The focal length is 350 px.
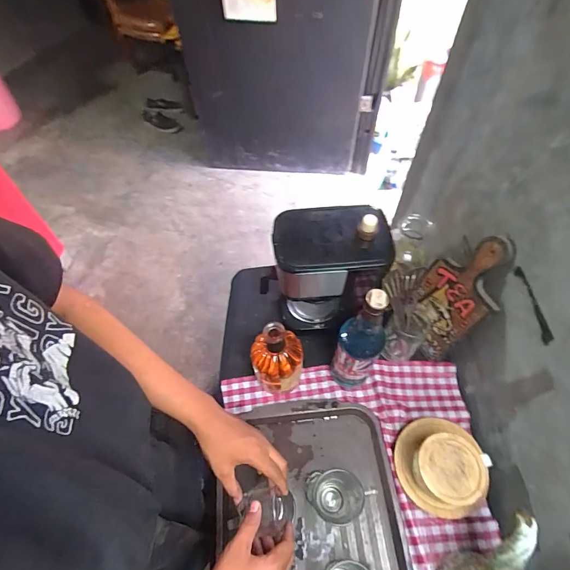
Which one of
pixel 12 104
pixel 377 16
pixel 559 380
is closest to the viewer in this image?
pixel 559 380

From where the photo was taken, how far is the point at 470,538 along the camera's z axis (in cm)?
54.9

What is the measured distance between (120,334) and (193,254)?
1464 millimetres

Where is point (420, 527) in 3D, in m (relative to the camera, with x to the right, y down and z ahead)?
(0.230, 0.410, 0.564)

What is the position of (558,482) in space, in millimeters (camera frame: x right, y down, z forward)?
(370, 267, 448)

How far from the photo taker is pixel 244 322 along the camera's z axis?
783mm

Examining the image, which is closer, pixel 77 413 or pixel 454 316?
pixel 77 413

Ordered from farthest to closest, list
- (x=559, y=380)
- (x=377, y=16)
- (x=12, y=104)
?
(x=12, y=104) → (x=377, y=16) → (x=559, y=380)

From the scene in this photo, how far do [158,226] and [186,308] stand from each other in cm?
59.8

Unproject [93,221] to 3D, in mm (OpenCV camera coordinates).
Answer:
(-1089, -360, 2015)

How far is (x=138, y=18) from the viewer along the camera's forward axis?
2285 millimetres

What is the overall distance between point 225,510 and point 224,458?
0.13 m

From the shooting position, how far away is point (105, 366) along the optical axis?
13.72 inches

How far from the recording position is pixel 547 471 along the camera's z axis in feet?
1.53

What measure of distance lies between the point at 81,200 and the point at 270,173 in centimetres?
112.5

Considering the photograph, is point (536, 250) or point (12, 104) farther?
point (12, 104)

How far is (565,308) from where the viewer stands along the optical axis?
0.44 m

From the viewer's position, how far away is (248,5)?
5.155 ft

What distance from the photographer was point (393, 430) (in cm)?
63.1

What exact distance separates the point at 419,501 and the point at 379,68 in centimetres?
204.3

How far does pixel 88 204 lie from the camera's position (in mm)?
2055

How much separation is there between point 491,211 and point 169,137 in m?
2.29

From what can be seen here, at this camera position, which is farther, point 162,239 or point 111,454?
point 162,239
